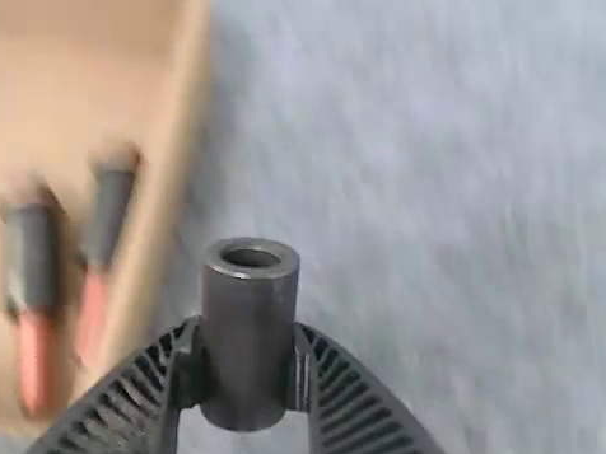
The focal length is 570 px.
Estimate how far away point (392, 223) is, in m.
0.223
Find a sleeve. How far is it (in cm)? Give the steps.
Location: (248, 335)
Edge pixels: (241, 431), (252, 238)
Span in the image = √((252 - 241)² + (431 - 238)²) = 193 px
Actual span ≈ 4.0 cm
Depth = focal length × actual span / span in the image = 570 × 4.0 / 193 = 11.8 cm
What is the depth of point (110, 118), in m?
0.233
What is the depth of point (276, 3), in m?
0.273
